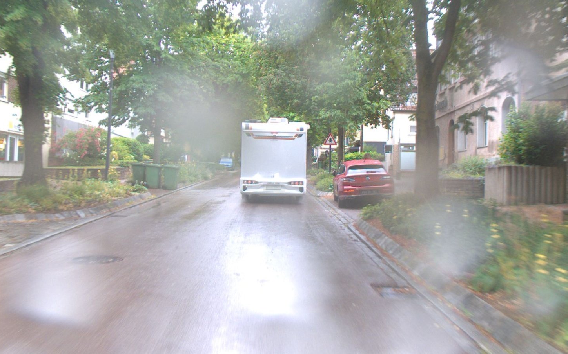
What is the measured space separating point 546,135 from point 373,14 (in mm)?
8093

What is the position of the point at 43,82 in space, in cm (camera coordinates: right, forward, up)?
(-620, 1623, 234)

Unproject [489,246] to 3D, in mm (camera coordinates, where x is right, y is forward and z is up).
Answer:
(2441, 7569, -783)

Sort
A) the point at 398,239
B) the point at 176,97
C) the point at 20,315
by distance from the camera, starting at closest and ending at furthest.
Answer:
the point at 20,315, the point at 398,239, the point at 176,97

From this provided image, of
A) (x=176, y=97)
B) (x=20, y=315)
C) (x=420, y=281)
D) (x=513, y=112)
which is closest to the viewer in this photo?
(x=20, y=315)

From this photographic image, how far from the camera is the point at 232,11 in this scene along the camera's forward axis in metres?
14.3

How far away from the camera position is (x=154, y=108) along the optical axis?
27.8m

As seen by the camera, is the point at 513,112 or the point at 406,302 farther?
the point at 513,112

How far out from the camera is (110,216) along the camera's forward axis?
644 inches

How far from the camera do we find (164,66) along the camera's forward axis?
2900 cm

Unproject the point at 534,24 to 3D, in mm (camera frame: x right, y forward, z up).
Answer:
(4532, 11418, 2630)

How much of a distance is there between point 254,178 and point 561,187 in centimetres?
951

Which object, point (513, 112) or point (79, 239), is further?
point (513, 112)

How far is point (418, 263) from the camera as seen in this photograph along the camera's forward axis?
29.7ft

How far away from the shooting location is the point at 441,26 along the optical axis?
14.4 meters

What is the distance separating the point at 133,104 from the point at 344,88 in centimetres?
1029

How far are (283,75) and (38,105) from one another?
16.8m

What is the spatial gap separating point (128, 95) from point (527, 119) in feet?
59.3

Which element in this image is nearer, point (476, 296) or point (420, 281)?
point (476, 296)

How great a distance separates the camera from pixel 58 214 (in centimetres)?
1474

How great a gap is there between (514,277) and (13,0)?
1091 cm

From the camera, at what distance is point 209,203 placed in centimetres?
2063

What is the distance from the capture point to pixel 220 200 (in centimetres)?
2232
